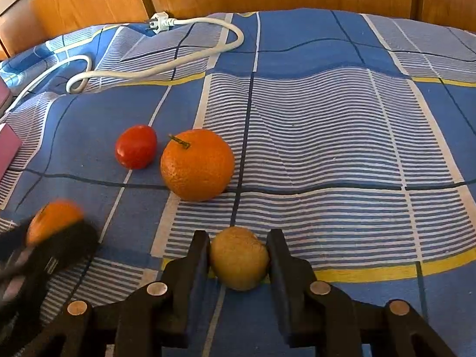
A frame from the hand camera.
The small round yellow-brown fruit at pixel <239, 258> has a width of 26 mm.
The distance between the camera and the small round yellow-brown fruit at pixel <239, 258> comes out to 101 mm.
